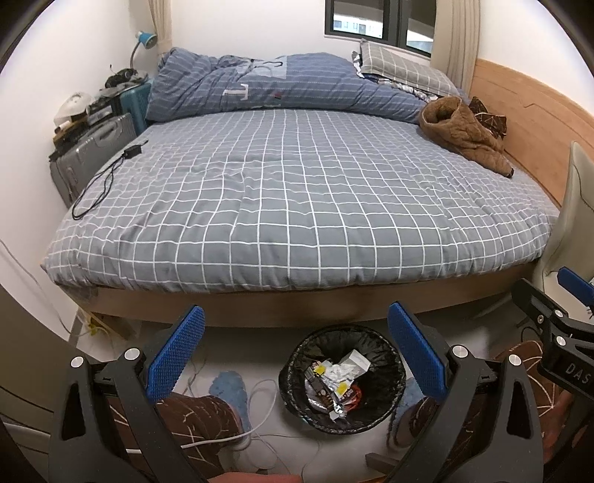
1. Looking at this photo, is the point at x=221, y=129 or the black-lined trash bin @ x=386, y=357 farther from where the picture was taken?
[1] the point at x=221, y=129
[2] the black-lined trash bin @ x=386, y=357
1
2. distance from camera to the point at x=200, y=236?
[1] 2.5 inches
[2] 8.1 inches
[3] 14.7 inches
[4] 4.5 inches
3
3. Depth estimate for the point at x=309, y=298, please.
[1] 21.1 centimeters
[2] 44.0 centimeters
2
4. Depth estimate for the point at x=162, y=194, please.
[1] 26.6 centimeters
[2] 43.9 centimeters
2
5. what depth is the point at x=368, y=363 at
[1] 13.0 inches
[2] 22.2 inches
2
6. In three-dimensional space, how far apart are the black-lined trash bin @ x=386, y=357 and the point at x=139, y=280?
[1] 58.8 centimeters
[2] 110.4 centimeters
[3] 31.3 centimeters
1
